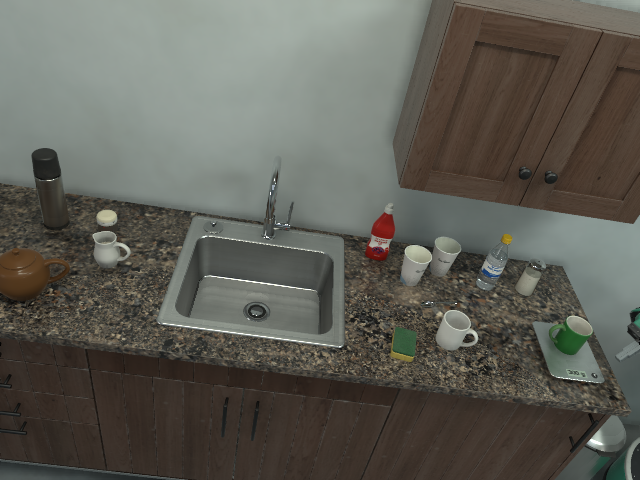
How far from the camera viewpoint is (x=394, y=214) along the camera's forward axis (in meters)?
1.897

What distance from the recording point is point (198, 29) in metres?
1.517

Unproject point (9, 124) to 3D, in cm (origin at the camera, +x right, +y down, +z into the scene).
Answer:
(-99.0, -36.8, 172.2)

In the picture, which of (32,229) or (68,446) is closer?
(32,229)

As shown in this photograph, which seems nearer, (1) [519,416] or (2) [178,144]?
(1) [519,416]

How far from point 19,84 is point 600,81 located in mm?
1625

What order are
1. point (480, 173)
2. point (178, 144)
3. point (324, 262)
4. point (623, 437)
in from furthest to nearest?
point (623, 437)
point (324, 262)
point (178, 144)
point (480, 173)

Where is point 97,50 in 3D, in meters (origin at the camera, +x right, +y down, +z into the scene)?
(-0.644, -0.548, 1.563)

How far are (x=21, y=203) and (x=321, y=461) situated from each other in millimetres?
1330

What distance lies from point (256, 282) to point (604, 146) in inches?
46.15

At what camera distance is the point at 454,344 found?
1582 millimetres

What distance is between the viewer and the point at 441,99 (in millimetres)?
1348

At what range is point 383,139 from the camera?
1714 mm

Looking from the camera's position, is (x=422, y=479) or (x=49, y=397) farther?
(x=422, y=479)

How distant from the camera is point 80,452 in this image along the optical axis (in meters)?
1.853

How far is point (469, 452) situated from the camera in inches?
69.92

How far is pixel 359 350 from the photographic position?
1548 mm

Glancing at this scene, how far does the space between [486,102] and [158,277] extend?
3.470 feet

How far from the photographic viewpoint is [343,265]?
181.6 cm

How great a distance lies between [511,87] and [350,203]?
2.298 ft

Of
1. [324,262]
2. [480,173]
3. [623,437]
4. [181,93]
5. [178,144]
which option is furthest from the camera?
[623,437]

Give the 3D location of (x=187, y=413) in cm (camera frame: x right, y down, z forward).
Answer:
(-41.3, 54.1, 168.5)

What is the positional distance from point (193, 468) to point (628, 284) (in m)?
1.754
